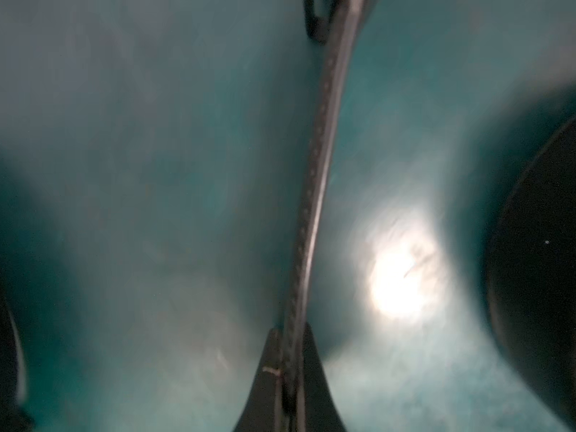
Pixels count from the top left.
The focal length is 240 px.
How far does the camera sit from pixel (412, 356) in meters? Answer in a sentence. -> It's about 0.097 m away.
Distance, pixel (169, 142) to the dark green counter at (125, 187) in meters? Answer in a sentence. -> It comes to 0.025 m.
camera to pixel (540, 117) distance pls
Measure in meters. Answer in a sentence. -> It's about 0.078 m away.
